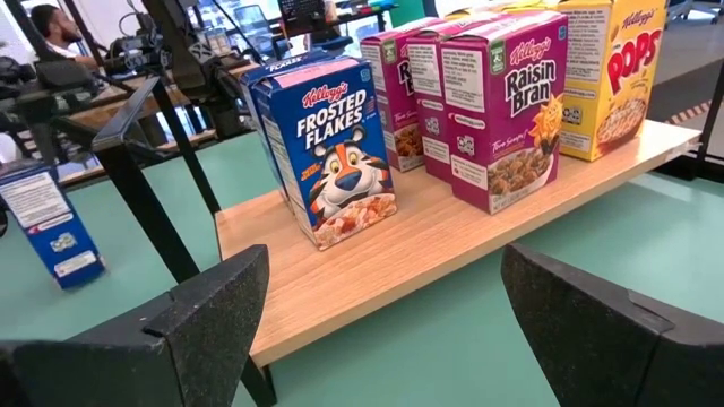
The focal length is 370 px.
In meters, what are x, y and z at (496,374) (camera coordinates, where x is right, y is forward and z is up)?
(0.079, 0.214, -0.100)

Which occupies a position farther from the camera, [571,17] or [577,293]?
[571,17]

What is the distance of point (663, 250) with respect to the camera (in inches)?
10.12

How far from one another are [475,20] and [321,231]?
0.608ft

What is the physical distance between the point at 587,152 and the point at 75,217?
1.633ft

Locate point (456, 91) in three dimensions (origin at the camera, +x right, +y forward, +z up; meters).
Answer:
(0.063, 0.243, 0.074)

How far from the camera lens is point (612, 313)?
0.068m

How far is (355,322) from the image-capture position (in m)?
0.270

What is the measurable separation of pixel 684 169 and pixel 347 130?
294 mm

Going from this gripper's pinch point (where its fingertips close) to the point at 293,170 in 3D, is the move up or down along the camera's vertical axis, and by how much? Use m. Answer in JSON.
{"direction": "up", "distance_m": 0.040}

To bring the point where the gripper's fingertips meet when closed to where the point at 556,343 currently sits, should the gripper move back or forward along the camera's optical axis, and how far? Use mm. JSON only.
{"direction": "back", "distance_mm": 25}

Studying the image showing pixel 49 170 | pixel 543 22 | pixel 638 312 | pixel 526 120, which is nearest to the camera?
pixel 638 312

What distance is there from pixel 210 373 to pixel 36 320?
40.2 cm

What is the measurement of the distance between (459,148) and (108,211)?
49.9 cm

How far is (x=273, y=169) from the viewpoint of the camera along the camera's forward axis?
30.1cm

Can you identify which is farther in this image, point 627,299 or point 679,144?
point 679,144

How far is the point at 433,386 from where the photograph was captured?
216mm

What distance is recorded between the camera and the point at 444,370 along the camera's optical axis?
22.4 centimetres

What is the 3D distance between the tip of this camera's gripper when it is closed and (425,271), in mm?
132

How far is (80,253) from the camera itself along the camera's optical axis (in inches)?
15.14

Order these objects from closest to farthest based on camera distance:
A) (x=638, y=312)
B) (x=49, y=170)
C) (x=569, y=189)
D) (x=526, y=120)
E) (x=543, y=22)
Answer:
(x=638, y=312) < (x=543, y=22) < (x=526, y=120) < (x=569, y=189) < (x=49, y=170)

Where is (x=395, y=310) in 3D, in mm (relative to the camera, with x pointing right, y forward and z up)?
(26, 272, -79)

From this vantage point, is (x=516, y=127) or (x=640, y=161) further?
(x=640, y=161)

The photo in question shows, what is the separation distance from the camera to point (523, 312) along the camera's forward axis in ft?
0.316

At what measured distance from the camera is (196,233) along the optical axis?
0.411 m

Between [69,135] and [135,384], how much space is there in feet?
2.468

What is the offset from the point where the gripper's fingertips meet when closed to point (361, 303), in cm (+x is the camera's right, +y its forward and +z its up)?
(-1.0, 11.4, -4.2)
